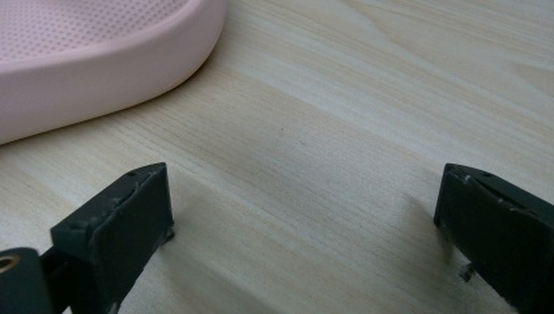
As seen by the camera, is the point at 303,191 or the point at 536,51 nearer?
the point at 303,191

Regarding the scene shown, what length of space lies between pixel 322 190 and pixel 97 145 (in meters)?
0.090

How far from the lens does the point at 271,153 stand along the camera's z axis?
0.362 feet

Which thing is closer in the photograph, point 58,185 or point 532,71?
point 58,185

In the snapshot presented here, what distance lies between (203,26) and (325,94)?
57mm

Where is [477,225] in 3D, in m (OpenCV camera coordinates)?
(0.050, 0.017, 0.070)

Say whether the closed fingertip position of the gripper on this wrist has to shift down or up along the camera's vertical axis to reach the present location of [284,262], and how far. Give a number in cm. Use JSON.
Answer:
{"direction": "down", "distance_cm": 2.8}

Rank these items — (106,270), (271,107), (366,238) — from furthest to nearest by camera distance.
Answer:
(271,107)
(366,238)
(106,270)

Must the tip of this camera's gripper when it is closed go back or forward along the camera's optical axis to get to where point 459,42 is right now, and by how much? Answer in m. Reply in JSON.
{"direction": "forward", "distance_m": 0.025}

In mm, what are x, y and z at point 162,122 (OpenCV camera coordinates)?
(-47, -14, 117)

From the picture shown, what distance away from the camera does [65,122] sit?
108 millimetres

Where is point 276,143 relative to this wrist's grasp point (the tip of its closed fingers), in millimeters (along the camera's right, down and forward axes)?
(-9, -12, 0)

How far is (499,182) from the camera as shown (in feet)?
0.228

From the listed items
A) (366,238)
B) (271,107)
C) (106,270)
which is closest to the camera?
(106,270)

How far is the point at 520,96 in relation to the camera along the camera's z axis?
12.3 cm

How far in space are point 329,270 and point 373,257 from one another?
0.015 meters

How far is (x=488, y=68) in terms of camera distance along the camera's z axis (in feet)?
0.426

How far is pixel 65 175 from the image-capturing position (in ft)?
0.349

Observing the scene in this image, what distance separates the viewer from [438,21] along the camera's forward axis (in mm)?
144

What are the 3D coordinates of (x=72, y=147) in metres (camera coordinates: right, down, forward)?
(-0.081, -0.004, 0.112)

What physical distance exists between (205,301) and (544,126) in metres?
0.146

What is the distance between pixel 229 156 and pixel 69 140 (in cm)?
6.5

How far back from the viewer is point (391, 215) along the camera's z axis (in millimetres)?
99

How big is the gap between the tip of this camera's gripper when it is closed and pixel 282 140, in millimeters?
14

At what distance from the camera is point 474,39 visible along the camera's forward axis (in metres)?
0.138

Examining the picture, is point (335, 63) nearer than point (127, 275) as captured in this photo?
No

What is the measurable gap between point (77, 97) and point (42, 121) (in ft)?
0.053
